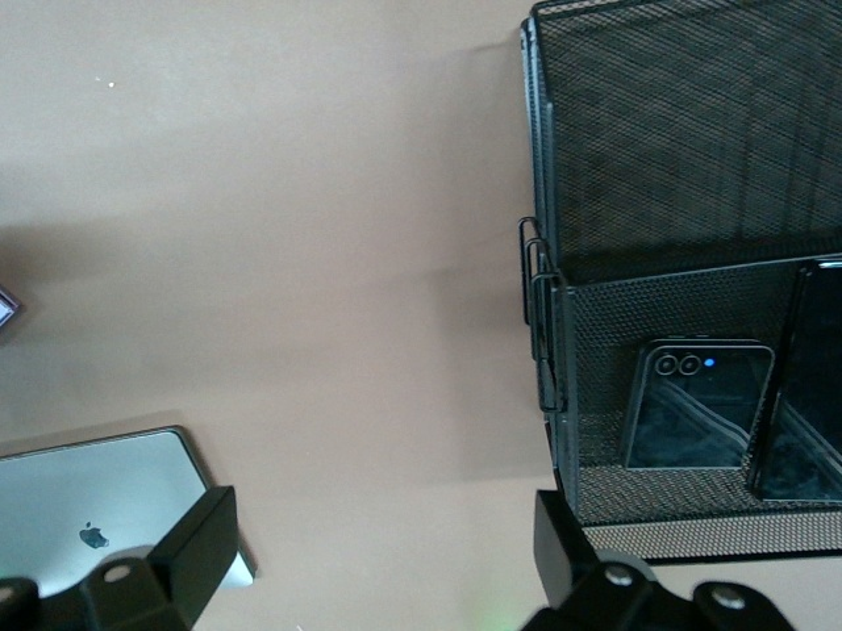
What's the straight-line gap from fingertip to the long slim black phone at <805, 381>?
approx 25.7 centimetres

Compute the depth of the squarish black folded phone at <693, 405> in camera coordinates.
Estimated at 29.3 centimetres.

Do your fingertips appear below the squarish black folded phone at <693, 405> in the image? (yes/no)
Yes.

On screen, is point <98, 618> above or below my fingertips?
Point <98, 618> appears below the fingertips in the photo.

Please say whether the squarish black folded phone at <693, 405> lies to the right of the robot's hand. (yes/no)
yes

